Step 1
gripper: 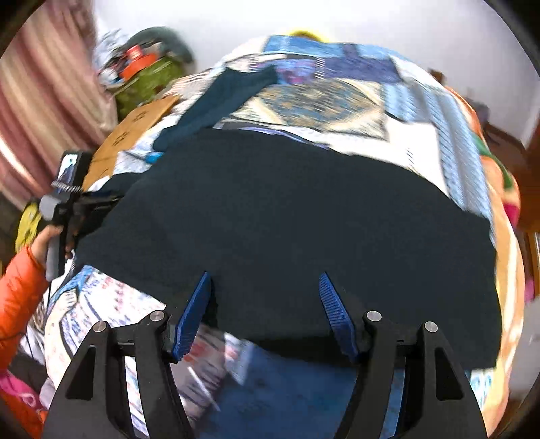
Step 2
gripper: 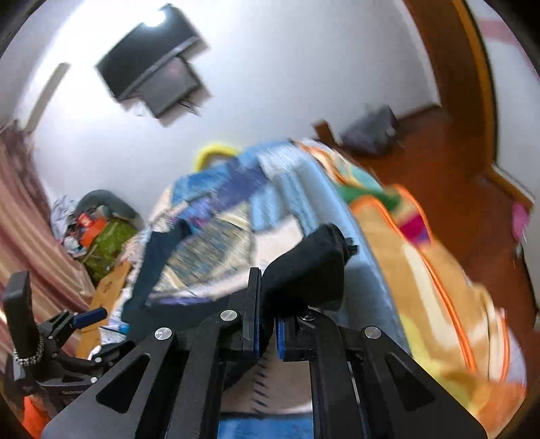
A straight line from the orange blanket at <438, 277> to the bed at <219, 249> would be 0.409 meters long.
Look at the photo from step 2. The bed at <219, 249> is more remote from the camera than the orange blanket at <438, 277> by 0.232 meters.
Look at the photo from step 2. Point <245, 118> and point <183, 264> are 1.264 meters apart.
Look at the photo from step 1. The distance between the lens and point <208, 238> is 0.154 meters.
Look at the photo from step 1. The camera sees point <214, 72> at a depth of 0.559 meters.
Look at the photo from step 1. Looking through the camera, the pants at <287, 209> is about 0.161 meters away.
